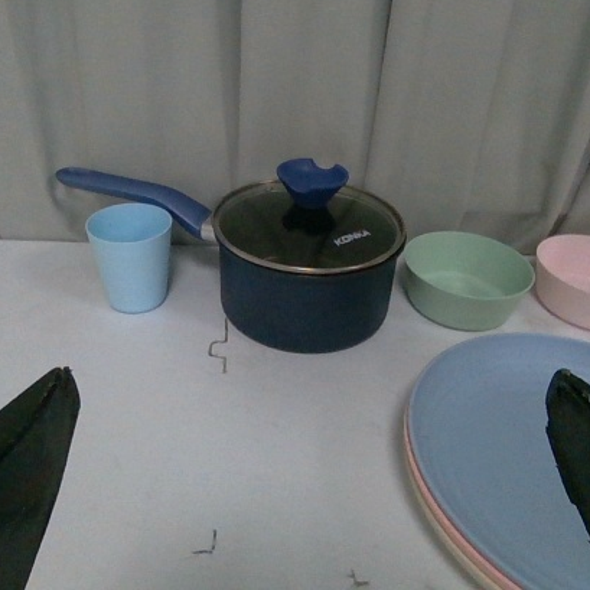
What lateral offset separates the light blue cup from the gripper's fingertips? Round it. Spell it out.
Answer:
four inches left
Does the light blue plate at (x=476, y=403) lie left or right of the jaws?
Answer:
right
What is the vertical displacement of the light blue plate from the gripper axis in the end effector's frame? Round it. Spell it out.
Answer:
ten inches down
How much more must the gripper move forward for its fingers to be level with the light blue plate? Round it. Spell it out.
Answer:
ten inches
